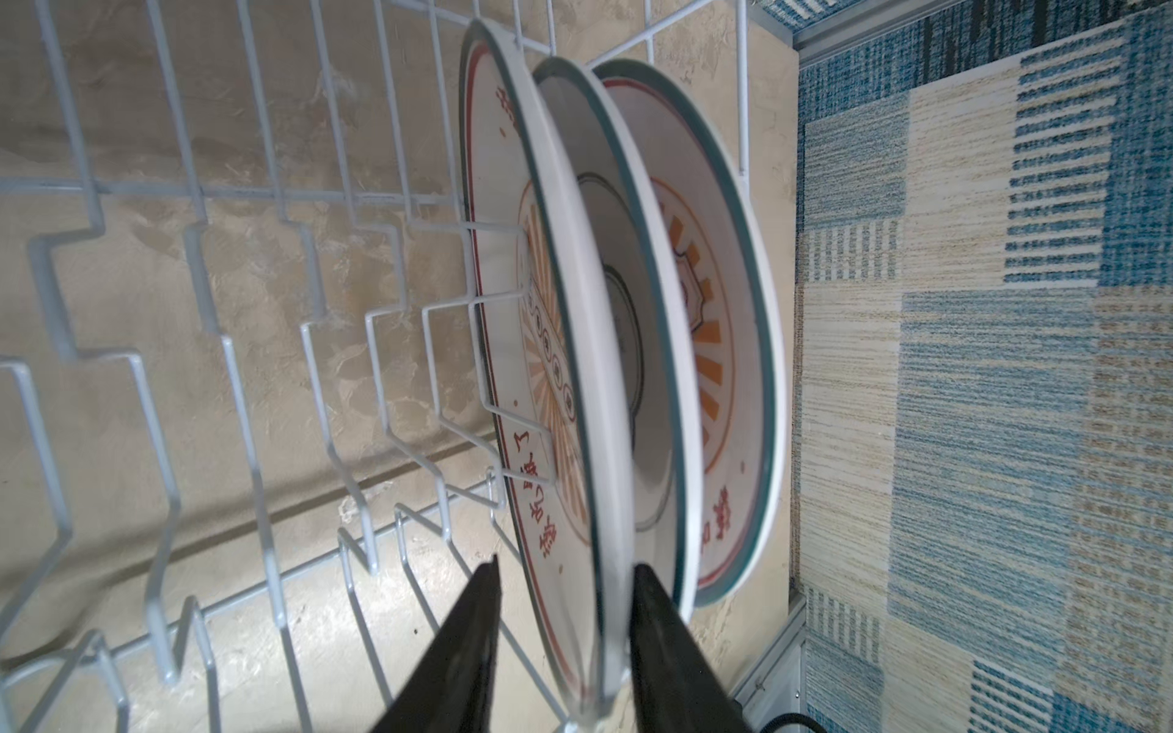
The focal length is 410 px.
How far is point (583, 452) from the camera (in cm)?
7.4
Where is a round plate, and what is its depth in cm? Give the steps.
Position in the image: (730, 301)
Edge pixels: (664, 75), (757, 559)
Span in the image = sqrt((757 - 664)^2 + (559 - 75)^2) = 493 px
True span ≈ 12.2 cm
Depth = focal length * true span / span in the image = 410 * 12.2 / 493 = 10.1 cm
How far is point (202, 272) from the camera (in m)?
0.167
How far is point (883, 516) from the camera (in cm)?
53.8
